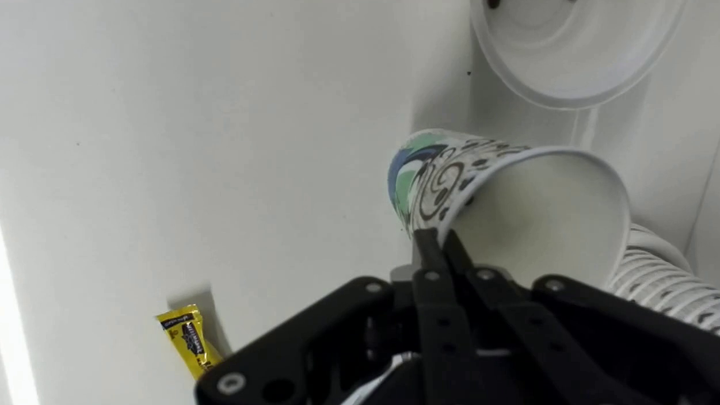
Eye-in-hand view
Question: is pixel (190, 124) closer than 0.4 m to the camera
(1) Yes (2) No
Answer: 1

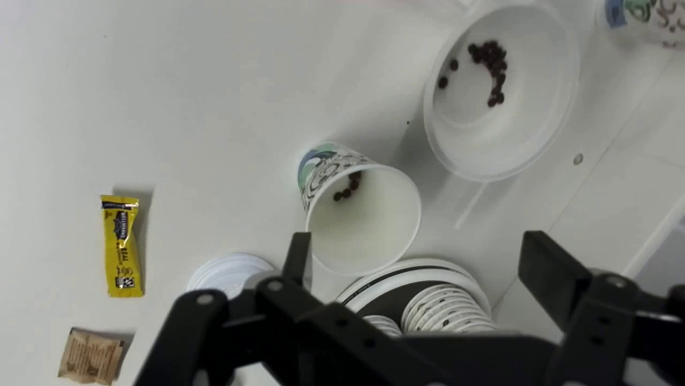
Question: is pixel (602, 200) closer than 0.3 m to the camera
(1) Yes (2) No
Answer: 2

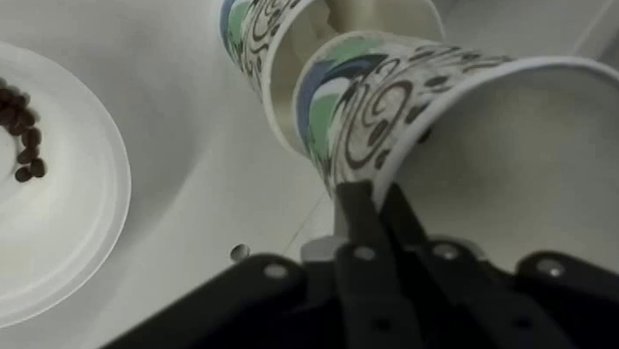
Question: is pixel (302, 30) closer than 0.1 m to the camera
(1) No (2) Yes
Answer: 1

